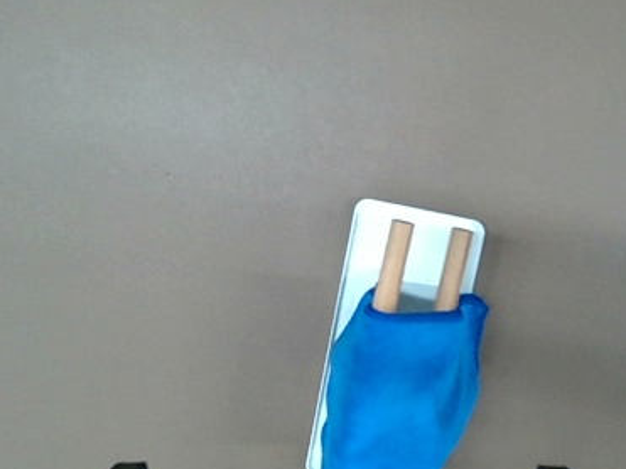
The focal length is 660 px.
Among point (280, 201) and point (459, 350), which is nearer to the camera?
point (459, 350)

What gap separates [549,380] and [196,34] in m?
0.41

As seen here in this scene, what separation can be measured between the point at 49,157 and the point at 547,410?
0.47 metres

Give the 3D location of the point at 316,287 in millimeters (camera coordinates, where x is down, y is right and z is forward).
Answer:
(45, 4, 556)

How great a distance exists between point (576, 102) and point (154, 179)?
35.4cm

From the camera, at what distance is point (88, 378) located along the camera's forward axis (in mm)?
585

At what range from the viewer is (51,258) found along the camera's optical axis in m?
0.58

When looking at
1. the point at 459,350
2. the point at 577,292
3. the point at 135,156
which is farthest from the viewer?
the point at 135,156

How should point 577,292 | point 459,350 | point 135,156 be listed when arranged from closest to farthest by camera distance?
point 459,350
point 577,292
point 135,156

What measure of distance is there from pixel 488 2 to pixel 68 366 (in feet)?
1.54

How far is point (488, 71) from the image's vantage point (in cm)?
52.5

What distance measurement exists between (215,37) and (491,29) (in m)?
0.23

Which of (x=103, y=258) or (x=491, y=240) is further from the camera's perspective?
(x=103, y=258)

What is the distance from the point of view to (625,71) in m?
0.51

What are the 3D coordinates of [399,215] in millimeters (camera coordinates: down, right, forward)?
(-16, 72, 536)

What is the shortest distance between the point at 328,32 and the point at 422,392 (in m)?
0.29

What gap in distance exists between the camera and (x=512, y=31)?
520 millimetres

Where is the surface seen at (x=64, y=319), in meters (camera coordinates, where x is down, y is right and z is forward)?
(0.074, -0.211, 0.583)

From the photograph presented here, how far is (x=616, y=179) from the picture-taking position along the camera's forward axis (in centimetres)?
51.9

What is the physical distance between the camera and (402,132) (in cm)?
53.7

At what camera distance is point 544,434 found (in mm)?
542

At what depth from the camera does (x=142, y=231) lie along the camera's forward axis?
1.867ft

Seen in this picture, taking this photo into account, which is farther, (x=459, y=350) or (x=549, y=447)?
(x=549, y=447)
